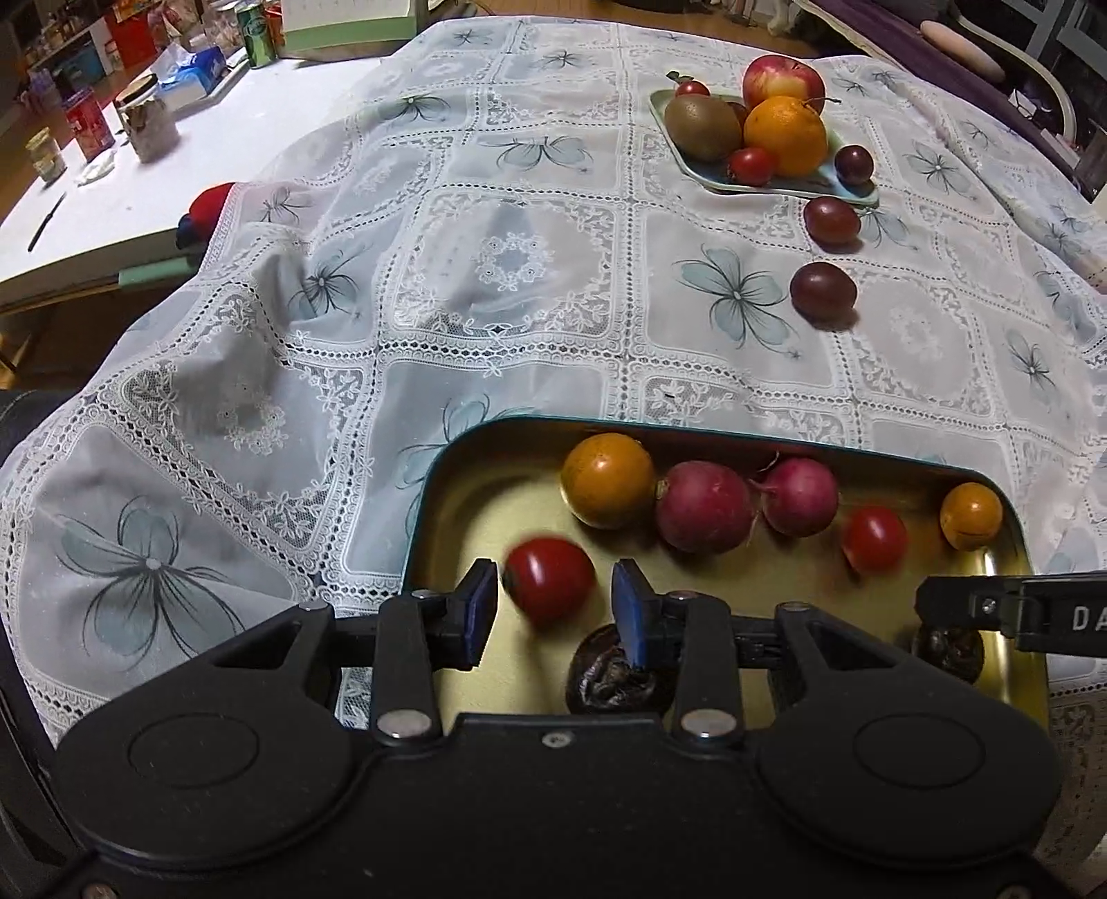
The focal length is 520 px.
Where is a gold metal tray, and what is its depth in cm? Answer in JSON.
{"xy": [478, 512], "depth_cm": 21.7}
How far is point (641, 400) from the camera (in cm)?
23.7
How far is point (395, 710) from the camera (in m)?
0.063
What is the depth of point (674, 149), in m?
0.341
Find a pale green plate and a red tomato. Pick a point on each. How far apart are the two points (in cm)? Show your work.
Pale green plate: pixel (719, 180), depth ≈ 33.5 cm
Red tomato: pixel (549, 579), depth ≈ 17.9 cm
Gap in the image plane ≈ 27.6 cm
Depth gap = 33.5 - 17.9 = 15.6 cm
Total distance = √(gap in the image plane² + depth gap²) = √(27.6² + 15.6²) = 31.7 cm
